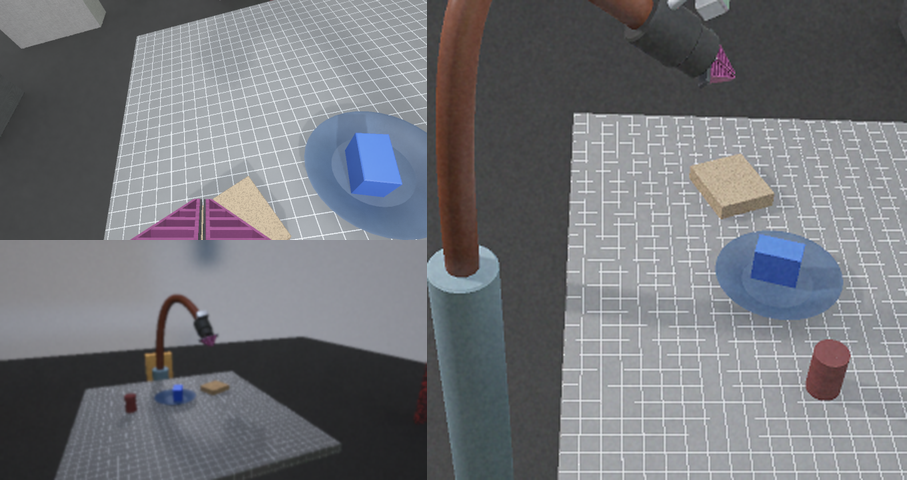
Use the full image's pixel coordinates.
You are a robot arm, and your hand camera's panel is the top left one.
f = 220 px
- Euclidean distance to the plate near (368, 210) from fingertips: 24.3 centimetres
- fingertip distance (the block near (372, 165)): 22.0 centimetres
